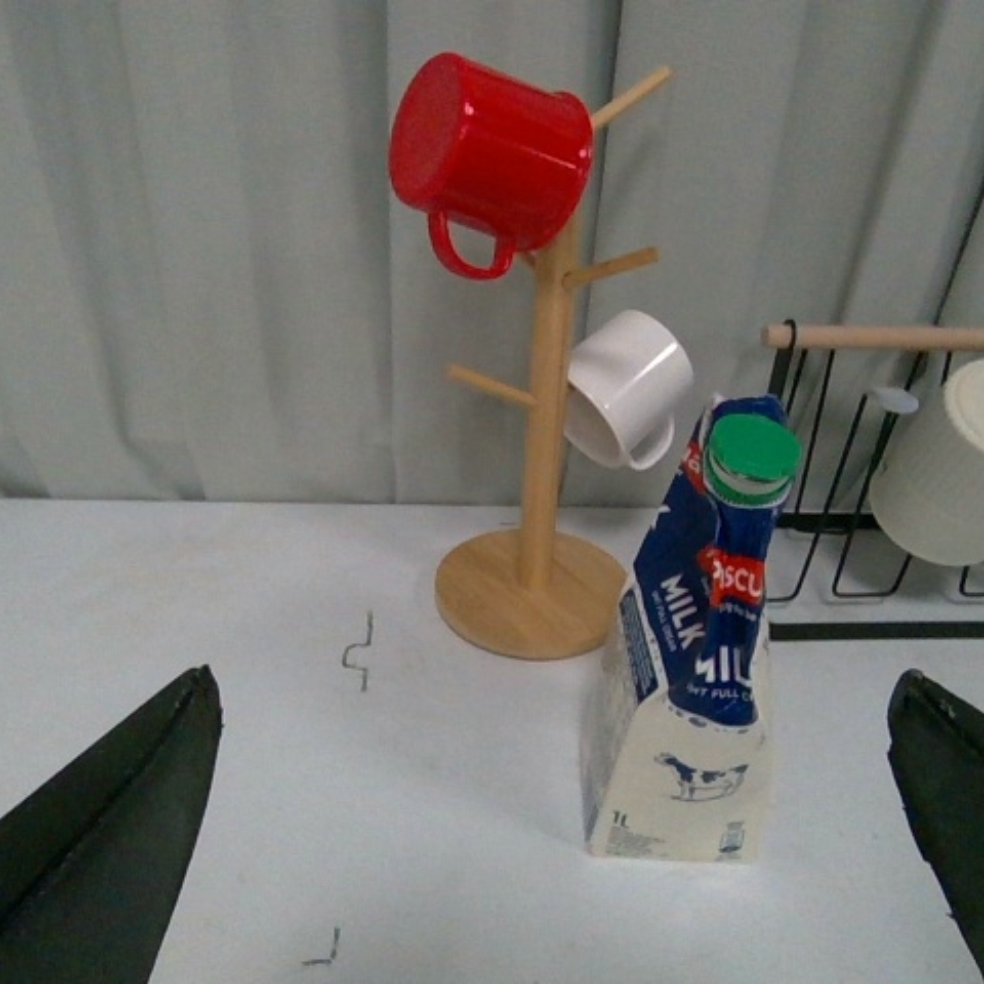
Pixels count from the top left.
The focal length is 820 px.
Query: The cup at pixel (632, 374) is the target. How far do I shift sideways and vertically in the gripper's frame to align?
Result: Right by 3.3 inches, down by 3.8 inches
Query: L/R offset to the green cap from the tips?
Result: Right by 3.3 inches
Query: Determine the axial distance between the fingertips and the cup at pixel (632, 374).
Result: Approx. 13.9 inches
